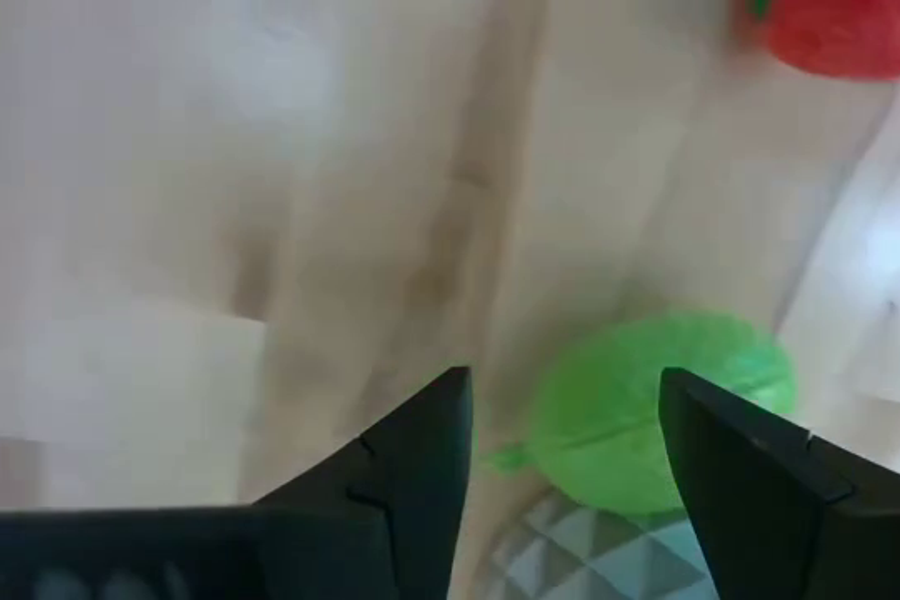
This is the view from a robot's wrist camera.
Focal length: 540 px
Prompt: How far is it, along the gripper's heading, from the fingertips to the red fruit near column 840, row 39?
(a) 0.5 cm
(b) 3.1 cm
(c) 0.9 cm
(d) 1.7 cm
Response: (b)

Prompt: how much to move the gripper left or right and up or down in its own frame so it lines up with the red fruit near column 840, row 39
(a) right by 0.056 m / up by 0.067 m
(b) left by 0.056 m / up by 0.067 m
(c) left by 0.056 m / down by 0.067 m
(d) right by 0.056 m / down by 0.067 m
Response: (a)

